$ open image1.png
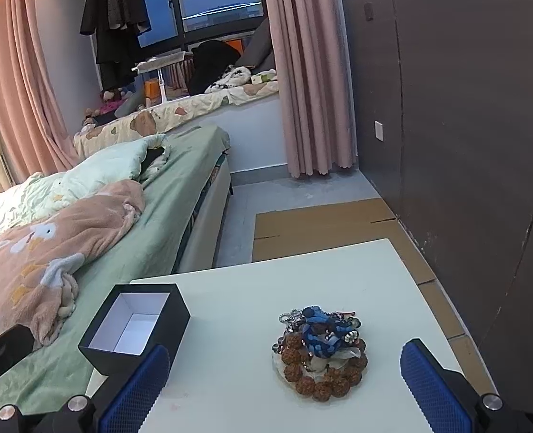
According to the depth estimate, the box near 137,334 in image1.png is 35.6 cm from the camera.
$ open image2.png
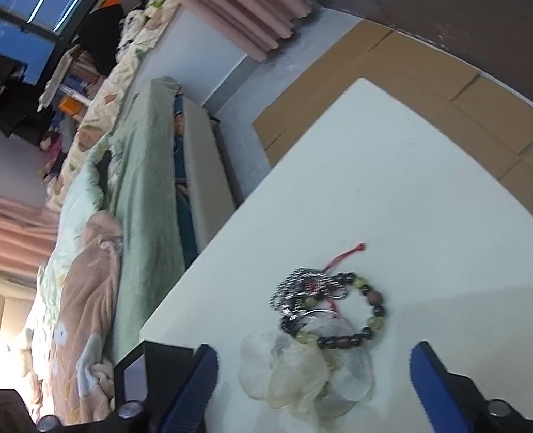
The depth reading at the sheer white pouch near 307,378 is 18.6 cm.
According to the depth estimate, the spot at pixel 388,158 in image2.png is 21.6 cm from the camera.
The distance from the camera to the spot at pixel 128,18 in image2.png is 147.6 cm.
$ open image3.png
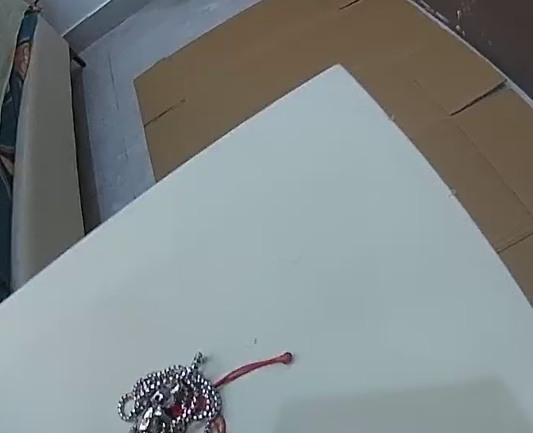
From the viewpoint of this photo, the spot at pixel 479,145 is 73.6 cm away.
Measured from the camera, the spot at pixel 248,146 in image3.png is 27.2 cm away.
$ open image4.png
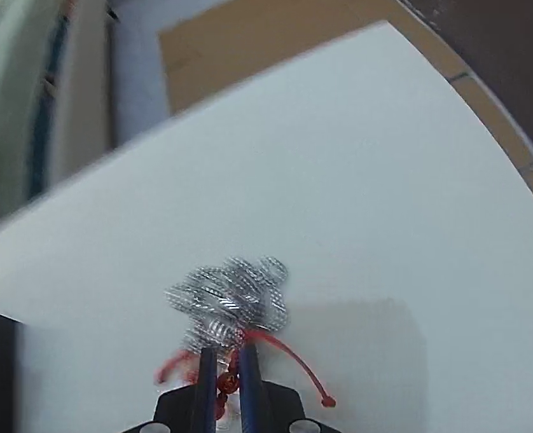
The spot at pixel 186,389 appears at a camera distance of 9.4 cm.
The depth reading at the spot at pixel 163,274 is 20.3 cm.
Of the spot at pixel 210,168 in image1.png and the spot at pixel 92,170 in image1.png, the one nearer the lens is the spot at pixel 92,170 in image1.png.
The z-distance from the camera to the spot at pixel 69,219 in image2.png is 90.8 cm.
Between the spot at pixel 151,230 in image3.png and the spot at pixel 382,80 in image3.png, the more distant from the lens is the spot at pixel 382,80 in image3.png.
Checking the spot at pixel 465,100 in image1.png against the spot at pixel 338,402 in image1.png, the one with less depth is the spot at pixel 338,402 in image1.png.
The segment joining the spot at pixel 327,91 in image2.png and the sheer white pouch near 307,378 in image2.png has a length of 107.7 cm.
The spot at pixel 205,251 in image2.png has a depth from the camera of 36.2 cm.
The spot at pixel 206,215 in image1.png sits 109.8 cm from the camera.
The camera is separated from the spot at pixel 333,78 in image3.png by 26.9 cm.
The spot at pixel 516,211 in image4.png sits 15.3 cm from the camera.
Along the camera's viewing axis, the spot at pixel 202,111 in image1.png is 175.9 cm out.
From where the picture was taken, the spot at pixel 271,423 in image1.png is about 22.6 cm away.
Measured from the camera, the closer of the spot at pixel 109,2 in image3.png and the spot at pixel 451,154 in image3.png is the spot at pixel 451,154 in image3.png.
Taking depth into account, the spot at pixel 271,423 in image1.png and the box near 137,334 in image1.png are 23.0 cm apart.
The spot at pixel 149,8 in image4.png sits 133.9 cm from the camera.
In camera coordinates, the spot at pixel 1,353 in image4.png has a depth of 19.6 cm.
